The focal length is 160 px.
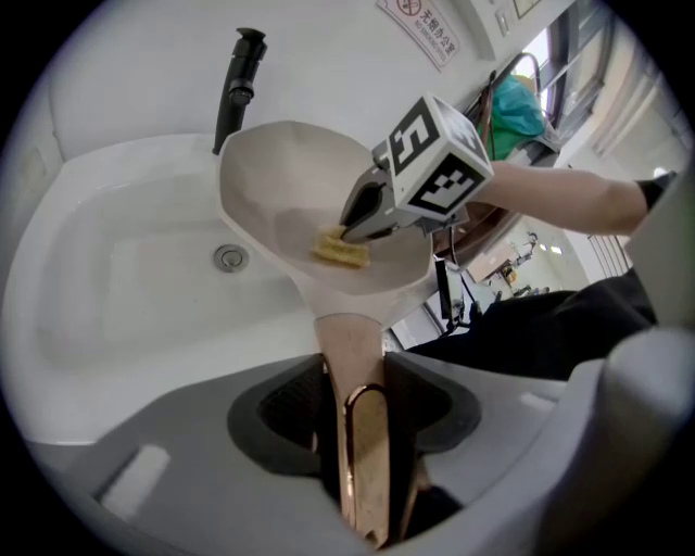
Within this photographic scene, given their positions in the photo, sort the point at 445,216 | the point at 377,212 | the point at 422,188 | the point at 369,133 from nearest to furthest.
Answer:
1. the point at 422,188
2. the point at 445,216
3. the point at 377,212
4. the point at 369,133

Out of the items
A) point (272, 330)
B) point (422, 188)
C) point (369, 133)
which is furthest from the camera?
point (369, 133)

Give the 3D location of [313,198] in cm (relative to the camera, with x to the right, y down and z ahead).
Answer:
(-6.6, -13.7, 26.9)

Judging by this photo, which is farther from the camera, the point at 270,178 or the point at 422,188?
the point at 270,178

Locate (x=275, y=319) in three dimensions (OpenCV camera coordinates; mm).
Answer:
(-124, 72, 249)

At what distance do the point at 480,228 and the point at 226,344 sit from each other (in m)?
0.629

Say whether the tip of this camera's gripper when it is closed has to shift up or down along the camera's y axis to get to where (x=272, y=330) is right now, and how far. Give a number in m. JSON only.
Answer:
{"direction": "down", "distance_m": 0.033}

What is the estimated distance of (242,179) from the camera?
0.546ft

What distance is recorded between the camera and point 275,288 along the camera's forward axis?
10.98 inches

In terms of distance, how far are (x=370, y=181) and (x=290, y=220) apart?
13.1 centimetres

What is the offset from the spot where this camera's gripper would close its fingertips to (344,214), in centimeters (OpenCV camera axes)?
(-1.7, -14.3, 12.0)

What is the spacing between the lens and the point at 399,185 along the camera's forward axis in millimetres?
119

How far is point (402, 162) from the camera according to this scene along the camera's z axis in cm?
11.3

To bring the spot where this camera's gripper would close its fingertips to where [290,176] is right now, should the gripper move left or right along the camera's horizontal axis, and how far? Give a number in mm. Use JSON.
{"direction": "left", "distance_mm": 110}

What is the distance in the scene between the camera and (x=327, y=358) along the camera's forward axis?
0.093m

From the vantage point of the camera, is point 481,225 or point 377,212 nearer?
point 377,212

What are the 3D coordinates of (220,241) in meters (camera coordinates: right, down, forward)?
(-0.248, -0.066, 0.261)

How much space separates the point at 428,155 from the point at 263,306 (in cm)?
28.7

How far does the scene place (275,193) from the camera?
224 millimetres

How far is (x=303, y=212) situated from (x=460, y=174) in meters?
0.227

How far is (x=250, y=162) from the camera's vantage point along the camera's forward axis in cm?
17.2

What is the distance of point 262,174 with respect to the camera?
19.8 cm

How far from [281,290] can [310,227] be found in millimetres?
124

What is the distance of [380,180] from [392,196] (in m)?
0.031

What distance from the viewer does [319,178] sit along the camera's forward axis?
0.892ft

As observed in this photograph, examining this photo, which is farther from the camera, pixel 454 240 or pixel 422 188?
pixel 454 240

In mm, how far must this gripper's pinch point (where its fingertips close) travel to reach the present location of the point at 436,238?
442
